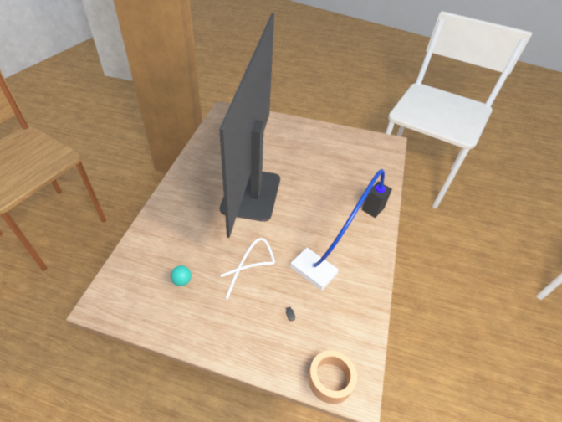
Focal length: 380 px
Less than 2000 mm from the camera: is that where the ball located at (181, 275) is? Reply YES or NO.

YES

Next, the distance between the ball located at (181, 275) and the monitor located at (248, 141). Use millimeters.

approx. 405 mm

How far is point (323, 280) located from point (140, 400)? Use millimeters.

approx. 967 mm

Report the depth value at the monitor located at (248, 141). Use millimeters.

approx. 1052 mm

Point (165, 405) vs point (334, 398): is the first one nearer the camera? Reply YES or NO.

NO

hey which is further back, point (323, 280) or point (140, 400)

point (140, 400)

